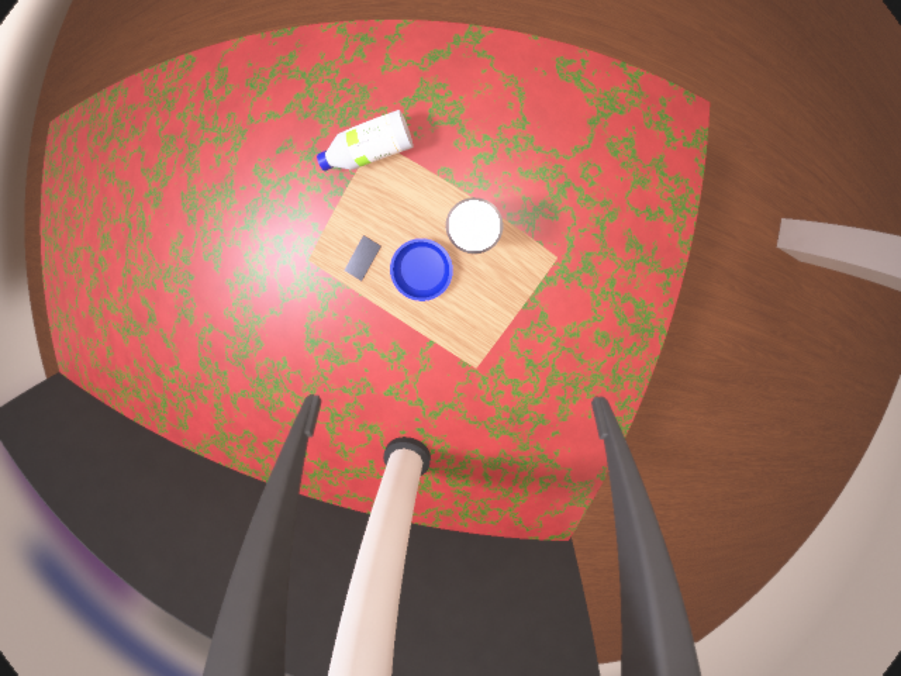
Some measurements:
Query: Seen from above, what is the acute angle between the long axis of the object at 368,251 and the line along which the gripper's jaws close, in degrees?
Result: 57
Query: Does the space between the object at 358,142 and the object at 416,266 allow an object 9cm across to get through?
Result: yes
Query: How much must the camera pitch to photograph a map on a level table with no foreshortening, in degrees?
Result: 19
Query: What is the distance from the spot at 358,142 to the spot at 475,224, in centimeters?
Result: 21
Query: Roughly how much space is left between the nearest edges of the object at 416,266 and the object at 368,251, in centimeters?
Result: 3
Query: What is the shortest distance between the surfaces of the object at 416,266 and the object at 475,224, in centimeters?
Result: 2
